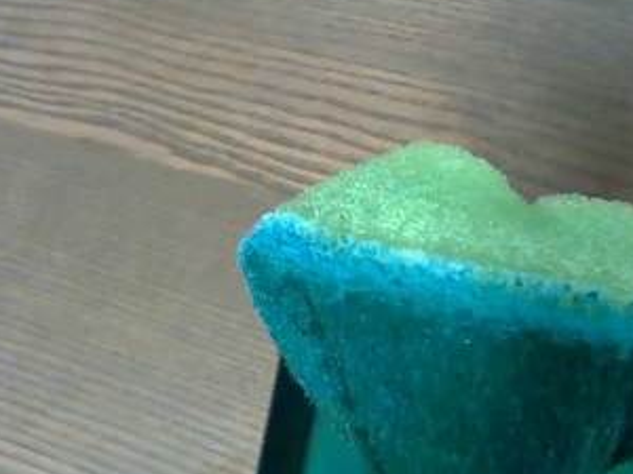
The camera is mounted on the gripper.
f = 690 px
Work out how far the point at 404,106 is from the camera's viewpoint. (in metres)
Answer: 0.369 metres from the camera.
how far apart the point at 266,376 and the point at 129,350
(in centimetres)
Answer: ~7.5 centimetres
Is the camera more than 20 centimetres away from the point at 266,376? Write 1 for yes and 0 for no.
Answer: 1
